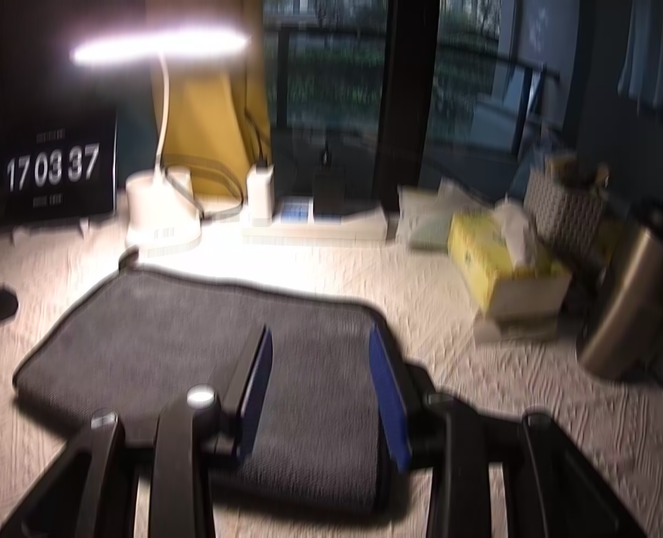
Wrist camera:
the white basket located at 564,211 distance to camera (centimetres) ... 34.0
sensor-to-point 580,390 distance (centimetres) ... 23.0
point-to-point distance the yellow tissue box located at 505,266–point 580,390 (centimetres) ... 14.4
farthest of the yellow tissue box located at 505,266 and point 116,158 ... point 116,158
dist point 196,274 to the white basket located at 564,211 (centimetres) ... 44.5
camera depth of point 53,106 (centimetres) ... 36.0
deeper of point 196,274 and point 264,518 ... point 196,274
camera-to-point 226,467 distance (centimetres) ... 6.7
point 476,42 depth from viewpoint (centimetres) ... 189.6
